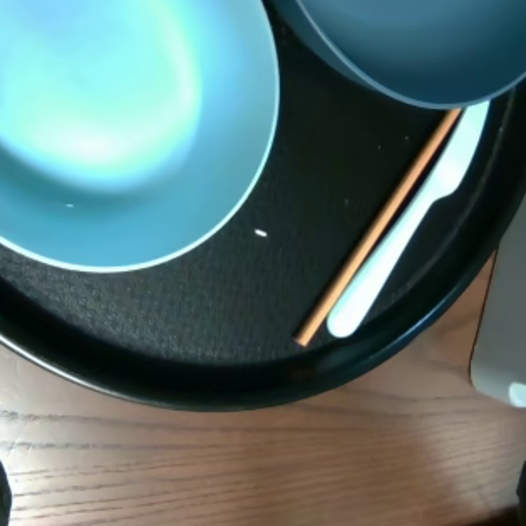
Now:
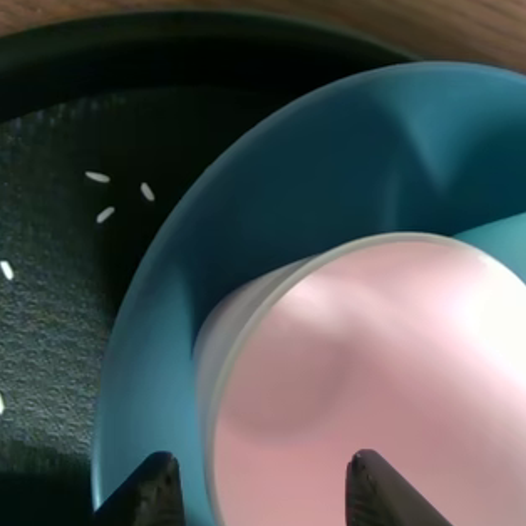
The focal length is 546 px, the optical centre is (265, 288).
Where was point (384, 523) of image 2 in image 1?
on the gripper
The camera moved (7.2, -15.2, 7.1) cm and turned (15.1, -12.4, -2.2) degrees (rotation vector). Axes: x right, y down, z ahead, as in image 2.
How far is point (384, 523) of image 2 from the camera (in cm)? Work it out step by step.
Match in image 1: it moves with the camera, so can't triangulate
Depth ≈ 7.0 cm
